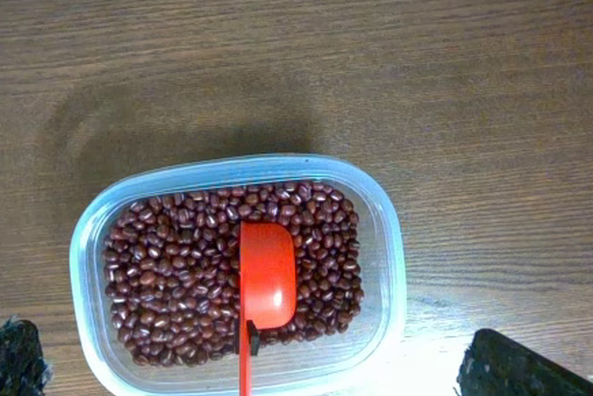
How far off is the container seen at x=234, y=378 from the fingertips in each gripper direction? left 0.5 inches, down 4.5 inches and forward 3.7 inches
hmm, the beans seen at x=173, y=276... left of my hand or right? left
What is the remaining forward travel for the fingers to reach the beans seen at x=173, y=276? 4.5 inches
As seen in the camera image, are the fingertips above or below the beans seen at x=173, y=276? below
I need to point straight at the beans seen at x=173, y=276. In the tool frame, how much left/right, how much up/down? left 1.7 inches and down 2.6 inches
